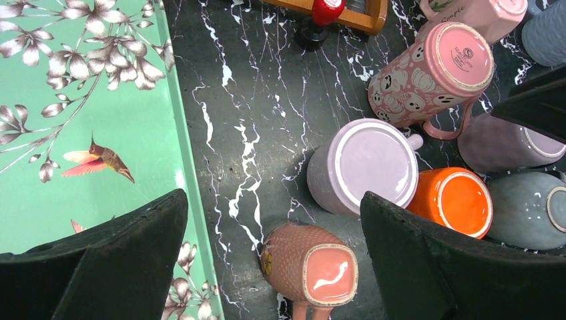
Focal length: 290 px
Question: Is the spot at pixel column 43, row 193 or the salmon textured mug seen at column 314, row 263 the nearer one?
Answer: The salmon textured mug seen at column 314, row 263

